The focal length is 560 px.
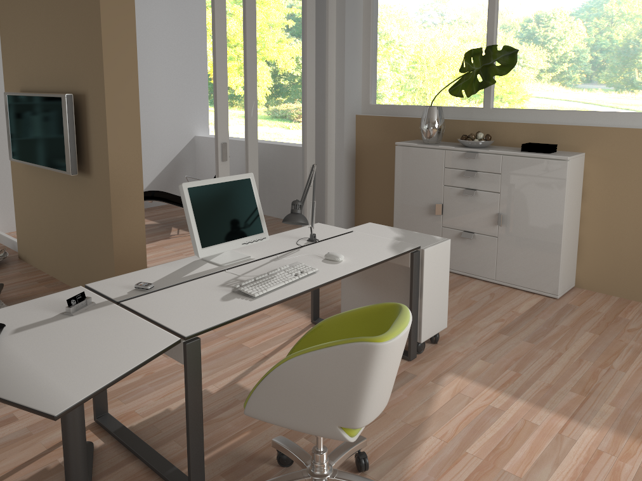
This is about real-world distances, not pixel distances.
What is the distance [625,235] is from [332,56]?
121 inches

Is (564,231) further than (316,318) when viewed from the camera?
Yes

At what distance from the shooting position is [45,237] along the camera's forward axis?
474 centimetres

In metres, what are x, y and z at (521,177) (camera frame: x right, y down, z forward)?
(1.55, -0.49, 4.30)

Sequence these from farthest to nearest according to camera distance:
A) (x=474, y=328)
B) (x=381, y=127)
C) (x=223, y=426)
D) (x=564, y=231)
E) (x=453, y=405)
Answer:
(x=381, y=127) > (x=564, y=231) > (x=474, y=328) > (x=453, y=405) > (x=223, y=426)

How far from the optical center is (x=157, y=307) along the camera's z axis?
7.76 ft

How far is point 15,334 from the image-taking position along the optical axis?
83.4 inches

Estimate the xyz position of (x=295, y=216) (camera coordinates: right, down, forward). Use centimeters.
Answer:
(-13, -12, 285)

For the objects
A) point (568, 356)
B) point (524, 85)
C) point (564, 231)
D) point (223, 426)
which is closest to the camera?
point (223, 426)

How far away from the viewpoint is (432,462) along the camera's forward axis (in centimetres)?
255

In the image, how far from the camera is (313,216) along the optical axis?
10.8 feet

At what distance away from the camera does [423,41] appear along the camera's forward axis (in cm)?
512

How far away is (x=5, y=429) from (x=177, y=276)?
1.07m

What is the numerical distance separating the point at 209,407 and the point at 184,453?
0.36m

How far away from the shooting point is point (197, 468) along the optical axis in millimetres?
2285

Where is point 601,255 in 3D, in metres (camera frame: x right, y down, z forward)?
(2.18, 0.11, 4.40)

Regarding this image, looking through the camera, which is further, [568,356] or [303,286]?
[568,356]

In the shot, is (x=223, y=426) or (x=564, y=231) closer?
(x=223, y=426)

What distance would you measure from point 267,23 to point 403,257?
8.68 feet

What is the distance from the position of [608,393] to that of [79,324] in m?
2.65

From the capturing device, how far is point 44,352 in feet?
6.53

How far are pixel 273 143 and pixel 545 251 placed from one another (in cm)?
247

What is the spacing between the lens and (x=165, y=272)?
2784 millimetres
